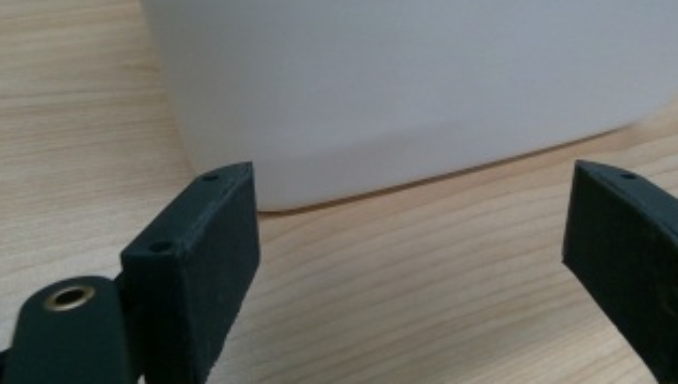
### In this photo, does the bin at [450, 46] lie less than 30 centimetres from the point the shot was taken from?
Yes.

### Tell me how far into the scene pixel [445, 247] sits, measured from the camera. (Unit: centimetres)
Pixel [445, 247] lies at roughly 19.3 centimetres from the camera.

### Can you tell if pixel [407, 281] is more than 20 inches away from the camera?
No.

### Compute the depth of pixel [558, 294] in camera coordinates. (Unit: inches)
From where the picture was taken, pixel [558, 294] is about 7.3 inches away.

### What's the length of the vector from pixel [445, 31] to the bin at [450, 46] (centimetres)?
From pixel [445, 31] to the bin at [450, 46] it is 0.7 centimetres.

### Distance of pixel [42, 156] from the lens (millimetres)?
Seen from the camera, pixel [42, 156] lies at a depth of 197 millimetres.

